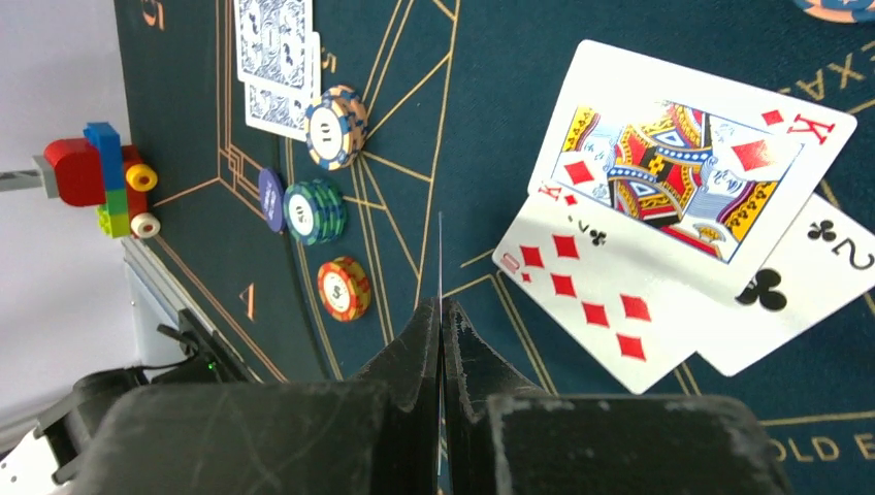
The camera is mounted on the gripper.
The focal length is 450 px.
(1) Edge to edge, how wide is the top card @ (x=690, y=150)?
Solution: About 3.5 inches.
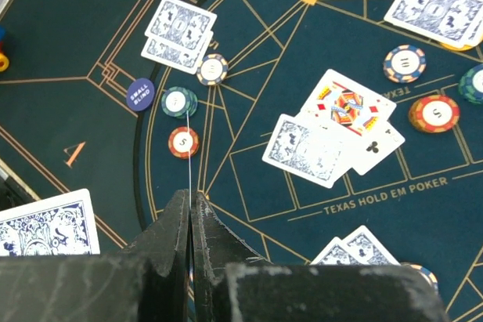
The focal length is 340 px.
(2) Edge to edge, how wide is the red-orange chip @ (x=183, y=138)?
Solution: About 1.6 inches.
